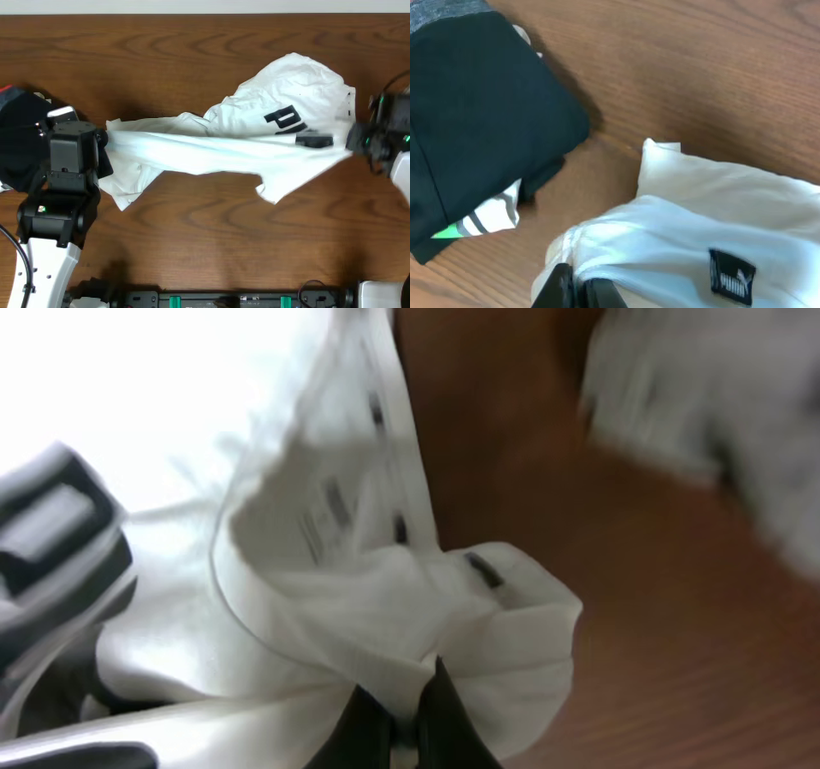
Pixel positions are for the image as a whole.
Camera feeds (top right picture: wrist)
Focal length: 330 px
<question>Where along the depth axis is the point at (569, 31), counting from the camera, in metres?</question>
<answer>Around 0.395 metres</answer>
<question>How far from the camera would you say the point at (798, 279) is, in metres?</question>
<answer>Around 0.282 metres</answer>
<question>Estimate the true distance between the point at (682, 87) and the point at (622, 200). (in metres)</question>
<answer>Around 0.143 metres</answer>
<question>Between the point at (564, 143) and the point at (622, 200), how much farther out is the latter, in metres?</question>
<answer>Around 0.049 metres</answer>
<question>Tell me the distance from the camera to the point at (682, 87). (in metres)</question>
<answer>Around 0.366 metres</answer>
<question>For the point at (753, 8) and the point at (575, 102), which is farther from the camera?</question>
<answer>The point at (753, 8)</answer>
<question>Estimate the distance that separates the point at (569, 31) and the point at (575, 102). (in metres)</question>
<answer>Around 0.157 metres</answer>
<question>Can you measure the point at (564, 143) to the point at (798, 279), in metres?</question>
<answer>Around 0.225 metres</answer>
